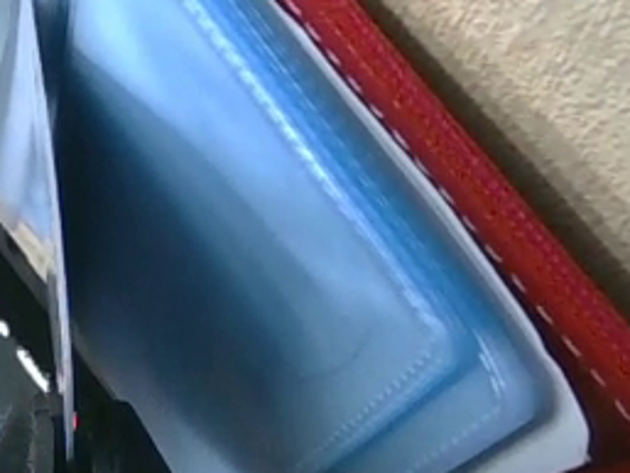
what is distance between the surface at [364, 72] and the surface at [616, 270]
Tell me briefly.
The estimated distance from the surface at [616, 270] to the surface at [364, 72] is 1.0 inches.
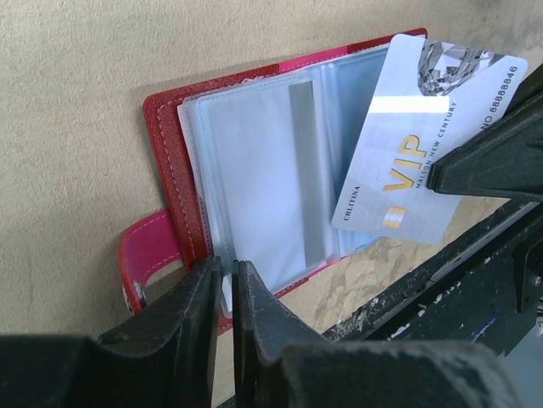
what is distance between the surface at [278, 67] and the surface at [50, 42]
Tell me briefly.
The estimated distance from the surface at [50, 42] to the surface at [278, 67] is 3.3 inches.
